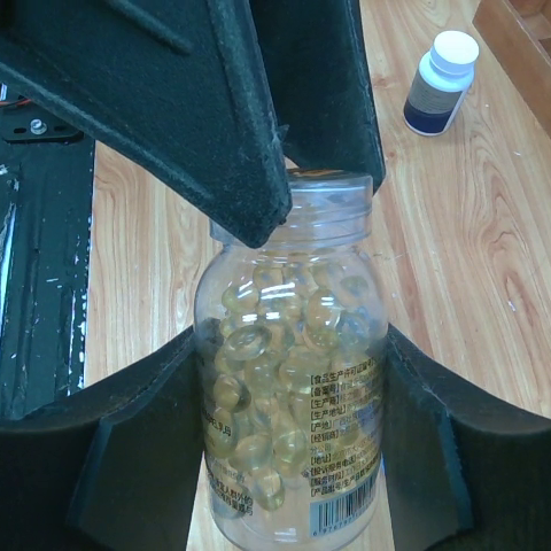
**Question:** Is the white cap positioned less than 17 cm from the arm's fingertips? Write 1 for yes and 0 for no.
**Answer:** 0

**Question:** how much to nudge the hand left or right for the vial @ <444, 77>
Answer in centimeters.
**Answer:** Roughly 11.9 cm to the right for the vial @ <444, 77>.

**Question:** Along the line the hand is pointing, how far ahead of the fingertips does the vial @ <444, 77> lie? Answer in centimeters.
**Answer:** Looks like 29.7 cm.

